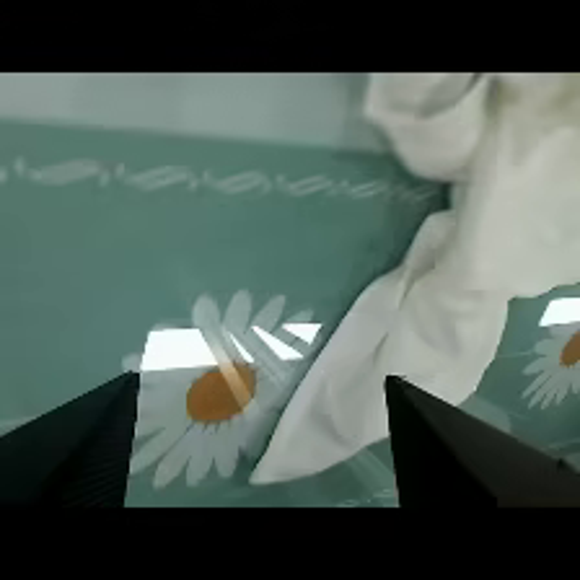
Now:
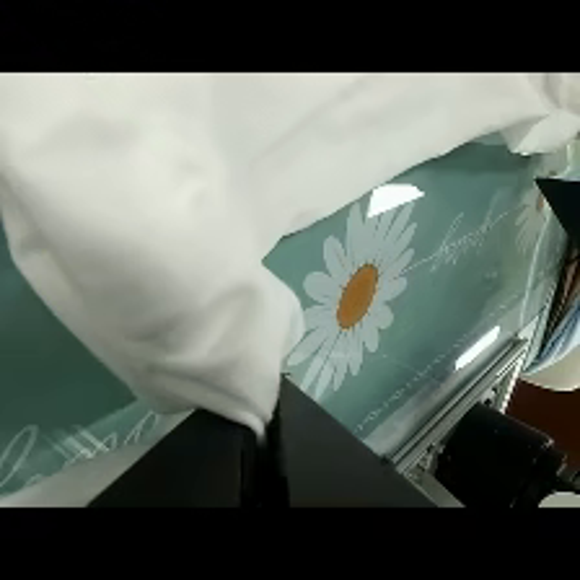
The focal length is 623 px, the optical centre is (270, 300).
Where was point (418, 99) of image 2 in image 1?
out of view
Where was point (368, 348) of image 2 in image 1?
[573, 388]
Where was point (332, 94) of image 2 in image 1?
out of view
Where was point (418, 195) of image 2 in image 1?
out of view
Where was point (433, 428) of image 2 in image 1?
out of view
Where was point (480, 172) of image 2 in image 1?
out of view
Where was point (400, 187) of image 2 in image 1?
out of view
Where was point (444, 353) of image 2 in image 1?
out of view
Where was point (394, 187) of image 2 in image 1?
out of view
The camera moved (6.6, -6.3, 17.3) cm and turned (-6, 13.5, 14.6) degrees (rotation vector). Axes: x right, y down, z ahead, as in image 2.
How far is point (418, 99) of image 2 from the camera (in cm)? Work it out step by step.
Match in image 1: out of view, so can't triangulate
Depth ≈ 29.7 cm
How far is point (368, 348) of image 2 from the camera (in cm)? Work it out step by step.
Match in image 1: (573, 388)
Lens distortion: small
Without the rotation = (573, 388) rotated by (6, -13.5, -14.6) degrees = (411, 263)
Parallax in y = 263 - 348 = -85 px
Pixels from centre = 263 - 300 = -37 px
Depth = (focal length × move down - pixels from centre × move ahead) / parallax = (623 × (-6.3) - (-37) × 17.3) / (-85) = (-3924.9 - (-640.1)) / (-85) = -3284.8 / (-85) = 38.6 cm
